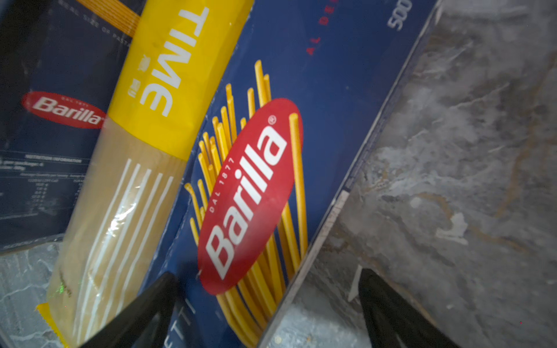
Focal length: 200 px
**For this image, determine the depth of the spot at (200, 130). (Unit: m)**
approx. 0.092 m

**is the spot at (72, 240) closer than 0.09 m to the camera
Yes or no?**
no

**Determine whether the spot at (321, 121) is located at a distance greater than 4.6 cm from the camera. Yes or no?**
yes

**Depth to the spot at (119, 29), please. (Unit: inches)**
approx. 4.6 in

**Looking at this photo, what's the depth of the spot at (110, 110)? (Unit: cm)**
approx. 11.5 cm

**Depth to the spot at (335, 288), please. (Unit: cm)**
approx. 10.3 cm

